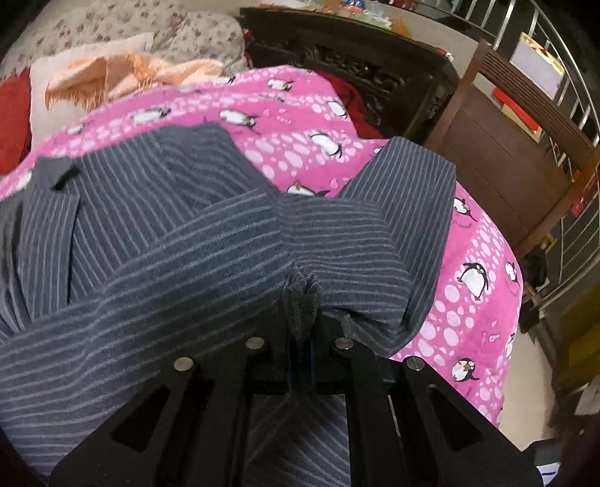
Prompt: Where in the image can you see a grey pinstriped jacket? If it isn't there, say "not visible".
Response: <158, 240>

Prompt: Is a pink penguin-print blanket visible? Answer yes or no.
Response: Yes.

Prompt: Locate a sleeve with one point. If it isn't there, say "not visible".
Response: <210, 262>

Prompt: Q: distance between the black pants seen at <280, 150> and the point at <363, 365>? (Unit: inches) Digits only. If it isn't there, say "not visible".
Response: not visible

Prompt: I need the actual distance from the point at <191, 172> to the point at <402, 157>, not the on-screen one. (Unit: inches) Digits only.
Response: 11.5

